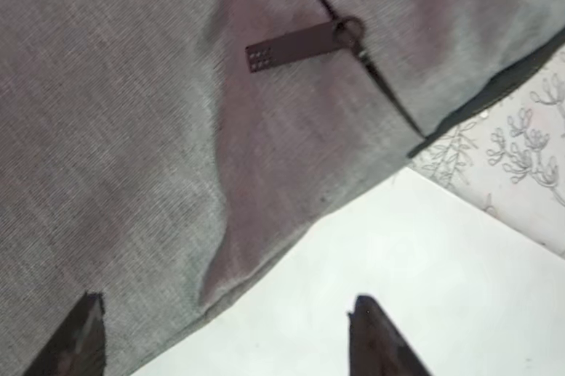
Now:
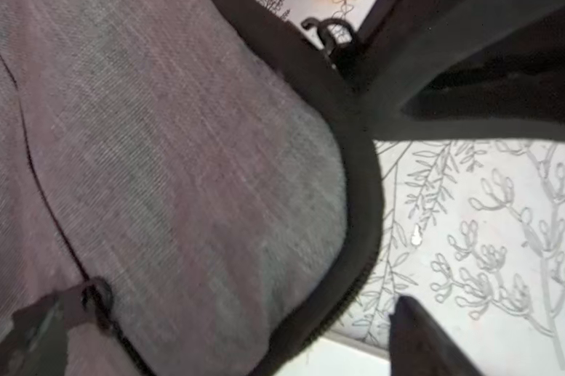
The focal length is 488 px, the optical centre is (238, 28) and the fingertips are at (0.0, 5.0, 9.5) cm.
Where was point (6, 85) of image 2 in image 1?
out of view
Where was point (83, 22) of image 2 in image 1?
out of view
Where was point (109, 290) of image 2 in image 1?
[361, 27]
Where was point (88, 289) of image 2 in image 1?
[339, 25]
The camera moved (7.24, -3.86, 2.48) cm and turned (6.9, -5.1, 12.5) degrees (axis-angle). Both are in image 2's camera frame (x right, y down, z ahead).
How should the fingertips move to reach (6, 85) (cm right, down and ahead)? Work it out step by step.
Same point in image 1: out of view, so can't triangulate
Depth ≈ 13.2 cm
Right of the camera = (x - centre x) × depth / focal length = (6 - 238) × 13.2 / 488 = -6.3 cm
Down from the camera = (y - centre y) × depth / focal length = (85 - 28) × 13.2 / 488 = 1.5 cm
From the fingertips = (right, down, depth) - fingertips = (-6.3, 1.5, 13.2) - (0.0, 5.0, 9.5) = (-6.3, -3.5, 3.7) cm
Between the fingers? no
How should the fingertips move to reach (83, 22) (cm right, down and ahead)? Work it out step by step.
Same point in image 1: out of view, so can't triangulate
Depth ≈ 11.8 cm
Right of the camera = (x - centre x) × depth / focal length = (83 - 238) × 11.8 / 488 = -3.7 cm
Down from the camera = (y - centre y) × depth / focal length = (22 - 28) × 11.8 / 488 = -0.1 cm
From the fingertips = (right, down, depth) - fingertips = (-3.7, -0.1, 11.8) - (0.0, 5.0, 9.5) = (-3.7, -5.1, 2.3) cm
Between the fingers? no
